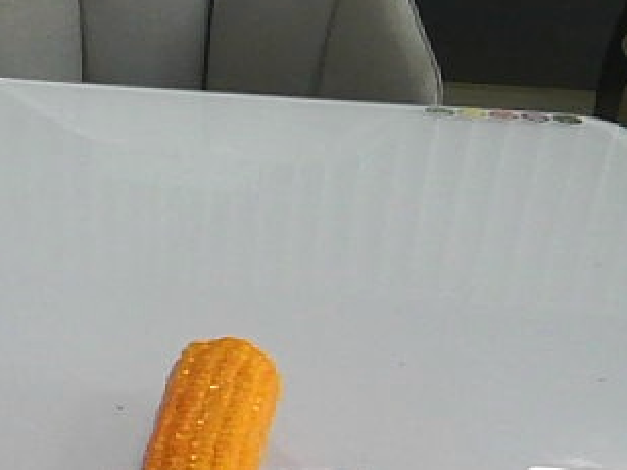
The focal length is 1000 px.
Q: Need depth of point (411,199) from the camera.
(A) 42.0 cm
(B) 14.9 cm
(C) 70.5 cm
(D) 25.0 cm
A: (C) 70.5 cm
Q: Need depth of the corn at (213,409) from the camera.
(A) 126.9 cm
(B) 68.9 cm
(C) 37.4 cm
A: (C) 37.4 cm
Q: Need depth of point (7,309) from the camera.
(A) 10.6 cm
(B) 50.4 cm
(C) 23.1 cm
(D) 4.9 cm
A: (B) 50.4 cm
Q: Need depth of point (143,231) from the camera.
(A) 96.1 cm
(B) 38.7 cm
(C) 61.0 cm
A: (C) 61.0 cm
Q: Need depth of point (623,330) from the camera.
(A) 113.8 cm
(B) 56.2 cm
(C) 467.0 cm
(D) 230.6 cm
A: (B) 56.2 cm
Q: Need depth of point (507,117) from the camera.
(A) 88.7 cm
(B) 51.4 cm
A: (A) 88.7 cm
